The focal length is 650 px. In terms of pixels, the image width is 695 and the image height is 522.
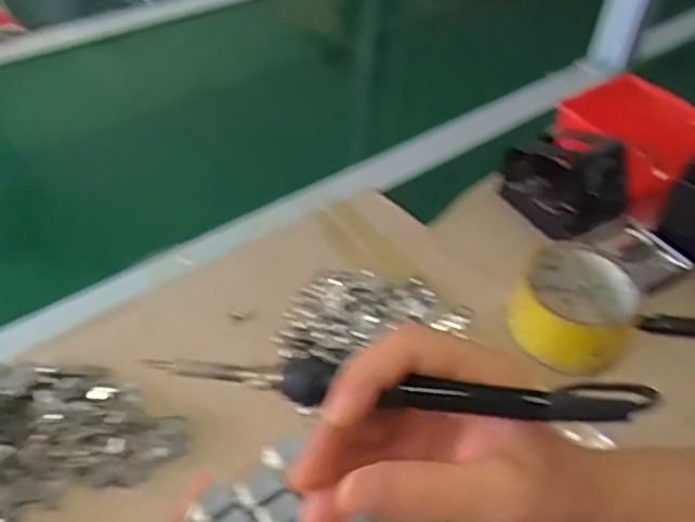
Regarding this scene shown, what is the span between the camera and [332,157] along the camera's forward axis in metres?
1.385

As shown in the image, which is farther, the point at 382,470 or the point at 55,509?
the point at 55,509

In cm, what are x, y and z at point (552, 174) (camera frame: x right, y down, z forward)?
(17.7, -7.4, 55.9)

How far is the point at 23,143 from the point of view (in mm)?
1232

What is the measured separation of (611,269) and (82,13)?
0.874 m

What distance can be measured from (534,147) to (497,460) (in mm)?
368

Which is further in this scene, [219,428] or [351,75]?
[351,75]

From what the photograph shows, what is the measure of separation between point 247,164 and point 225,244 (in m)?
0.910

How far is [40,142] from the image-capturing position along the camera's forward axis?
1250 mm

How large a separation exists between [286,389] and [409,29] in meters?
1.058

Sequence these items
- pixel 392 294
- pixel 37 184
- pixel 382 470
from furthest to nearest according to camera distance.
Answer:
1. pixel 37 184
2. pixel 392 294
3. pixel 382 470

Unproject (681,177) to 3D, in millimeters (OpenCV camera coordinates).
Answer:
(264, -66, 512)

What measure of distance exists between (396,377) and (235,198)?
1.214m

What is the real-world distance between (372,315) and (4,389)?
24.6 centimetres

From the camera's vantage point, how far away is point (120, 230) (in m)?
1.392

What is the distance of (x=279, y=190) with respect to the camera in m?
1.424

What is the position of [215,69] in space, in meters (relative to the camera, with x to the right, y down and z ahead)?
(-0.258, -0.375, 1.271)

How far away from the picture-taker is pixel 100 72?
123.3 centimetres

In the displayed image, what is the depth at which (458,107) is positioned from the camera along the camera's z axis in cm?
121.1

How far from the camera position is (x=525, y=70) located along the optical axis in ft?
3.246

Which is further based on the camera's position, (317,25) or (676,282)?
(317,25)

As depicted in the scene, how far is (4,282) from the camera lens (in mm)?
1304

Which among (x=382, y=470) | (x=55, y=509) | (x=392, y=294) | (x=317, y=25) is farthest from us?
(x=317, y=25)
